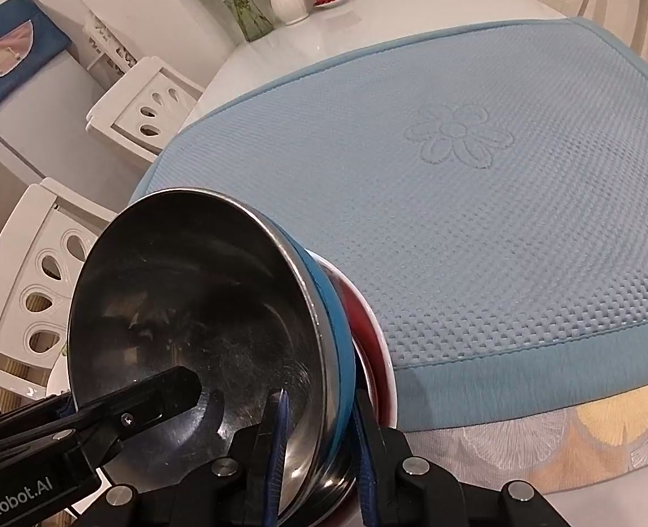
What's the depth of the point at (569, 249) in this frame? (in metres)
0.174m from the camera.
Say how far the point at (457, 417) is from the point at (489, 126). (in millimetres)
roughly 234mm
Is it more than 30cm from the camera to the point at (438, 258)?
No
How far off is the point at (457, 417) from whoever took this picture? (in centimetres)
I'd estimate 15.3cm.
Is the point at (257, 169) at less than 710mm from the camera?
Yes
